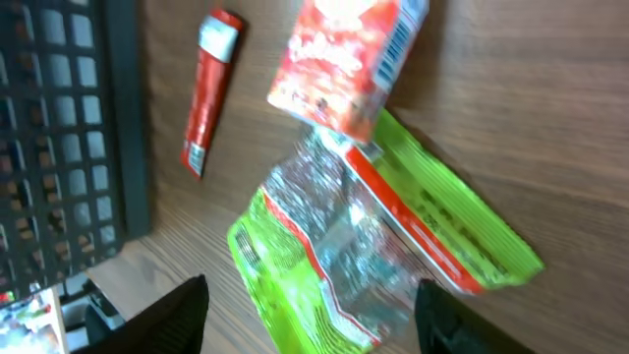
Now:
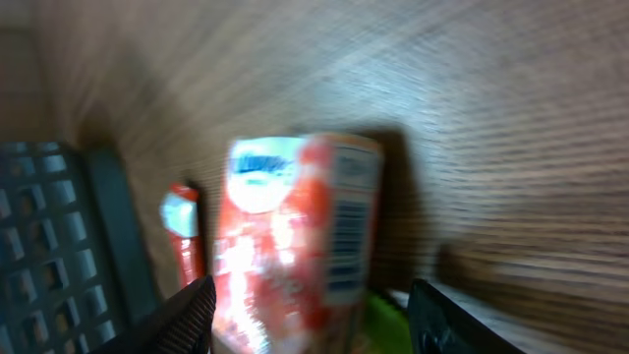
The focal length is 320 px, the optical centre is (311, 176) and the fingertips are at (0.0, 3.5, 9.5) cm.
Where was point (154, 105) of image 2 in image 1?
out of view
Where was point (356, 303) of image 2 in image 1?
[386, 93]
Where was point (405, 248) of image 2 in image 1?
[417, 79]
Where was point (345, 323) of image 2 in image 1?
[379, 100]
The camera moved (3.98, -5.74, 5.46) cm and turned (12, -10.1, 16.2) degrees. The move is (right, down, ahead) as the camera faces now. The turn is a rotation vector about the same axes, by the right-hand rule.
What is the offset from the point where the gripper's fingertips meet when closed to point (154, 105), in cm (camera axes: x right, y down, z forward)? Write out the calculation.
Match in image 1: out of view, so can't triangulate
Depth ≈ 22.6 cm
Right of the camera = (x - centre x) * depth / focal length = (154 - 311) * 22.6 / 320 = -11.1 cm
Down from the camera = (y - centre y) * depth / focal length = (105 - 176) * 22.6 / 320 = -5.0 cm
From the fingertips = (right, down, depth) - fingertips = (-11.1, -5.0, 22.6) - (0.0, 3.5, 9.5) = (-11.1, -8.5, 13.1) cm
Between the fingers? no
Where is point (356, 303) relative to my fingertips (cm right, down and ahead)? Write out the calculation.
Match in image 1: (386, 93)
Lens distortion: small
With the camera's turn undone = (386, 93) rotated by (-12, 10.1, -16.2) degrees = (426, 133)
Parallax in y = 133 - 303 = -170 px
Pixels from centre = 133 - 176 = -43 px
Depth = (focal length * move down - pixels from centre * move ahead) / parallax = (320 * (-5.74) - (-43) * 5.46) / (-170) = (-1836.8 - (-234.78)) / (-170) = -1602.02 / (-170) = 9.4 cm
Right of the camera = (x - centre x) * depth / focal length = (356 - 311) * 9.4 / 320 = 1.3 cm
Down from the camera = (y - centre y) * depth / focal length = (303 - 176) * 9.4 / 320 = 3.7 cm
From the fingertips = (right, down, depth) - fingertips = (1.3, 3.7, 9.4) - (0.0, 3.5, 9.5) = (1.3, 0.2, -0.1) cm
Between the fingers? yes
